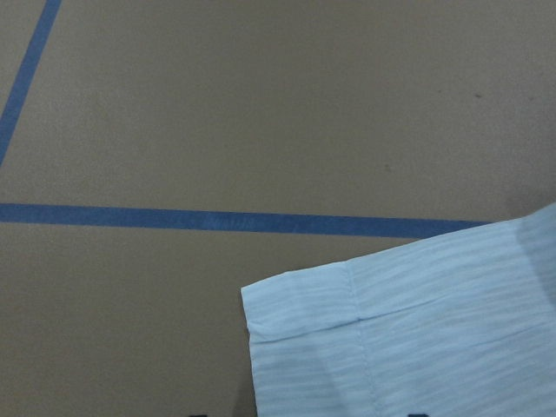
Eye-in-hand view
### Along the viewing direction, how far away is the spot at (224, 95)?
0.228 m or so.

### If I'm looking through this camera, how far away is the spot at (477, 136)?
The camera is 0.213 m from the spot at (477, 136).

### what is distance of the spot at (297, 39) to the camera
Somewhere near 0.244 m.

### i need the depth for the spot at (210, 216)
Estimated at 0.198 m.

### Please compare the spot at (497, 403) and the spot at (400, 43) and say which is nearer to the camera.
The spot at (497, 403).

### What's the straight distance from the spot at (400, 43) over to the spot at (145, 323)?
roughly 0.209 m

